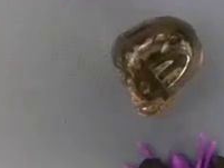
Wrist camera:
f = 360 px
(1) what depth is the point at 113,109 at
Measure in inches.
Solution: Estimated at 3.7 inches.
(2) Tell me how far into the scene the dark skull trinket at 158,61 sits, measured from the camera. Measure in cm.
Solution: I'd say 8.4 centimeters.
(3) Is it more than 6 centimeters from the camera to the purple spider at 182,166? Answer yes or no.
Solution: Yes
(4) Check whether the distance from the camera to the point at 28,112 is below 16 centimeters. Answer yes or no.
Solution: Yes
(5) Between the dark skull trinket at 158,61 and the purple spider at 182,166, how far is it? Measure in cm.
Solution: It comes to 3.2 centimeters.
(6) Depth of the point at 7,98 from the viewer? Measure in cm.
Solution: That's 9.6 centimeters.
